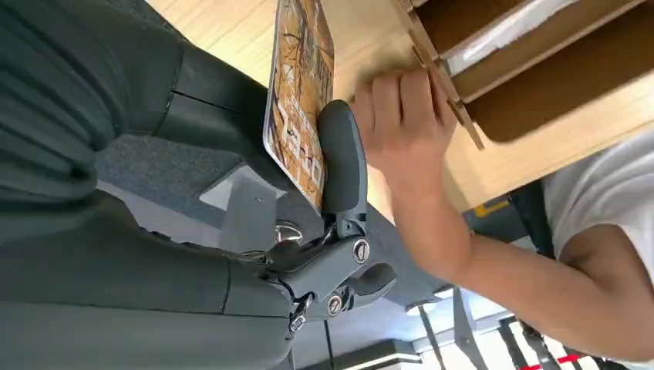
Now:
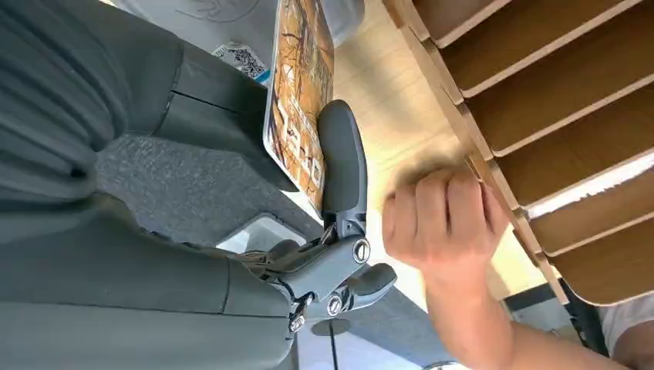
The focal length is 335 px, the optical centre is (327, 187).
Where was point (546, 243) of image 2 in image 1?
[463, 90]
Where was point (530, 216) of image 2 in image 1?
[452, 70]
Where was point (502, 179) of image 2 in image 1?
[422, 28]
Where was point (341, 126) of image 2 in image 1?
moved
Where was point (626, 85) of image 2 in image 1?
out of view
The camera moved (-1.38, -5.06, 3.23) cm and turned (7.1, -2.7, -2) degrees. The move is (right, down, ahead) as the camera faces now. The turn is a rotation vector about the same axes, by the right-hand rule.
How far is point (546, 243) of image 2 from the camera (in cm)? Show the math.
Match in image 1: (463, 90)
Lens distortion: small
Corrected for the turn = (463, 90) rotated by (-7.1, 2.7, 2) degrees = (480, 137)
Parallax in y = 137 - 243 = -106 px
Pixels from centre = 137 - 187 = -50 px
Depth = (focal length × move down - pixels from centre × move ahead) / parallax = (335 × (-5.06) - (-50) × 3.23) / (-106) = (-1695.1 - (-161.5)) / (-106) = -1533.6 / (-106) = 14.5 cm
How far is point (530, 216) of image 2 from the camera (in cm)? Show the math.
Match in image 1: (452, 70)
Lens distortion: small
Corrected for the turn = (452, 70) rotated by (-7.1, 2.7, 2) degrees = (469, 118)
Parallax in y = 118 - 216 = -98 px
Pixels from centre = 118 - 187 = -69 px
Depth = (focal length × move down - pixels from centre × move ahead) / parallax = (335 × (-5.06) - (-69) × 3.23) / (-98) = (-1695.1 - (-222.87)) / (-98) = -1472.23 / (-98) = 15.0 cm
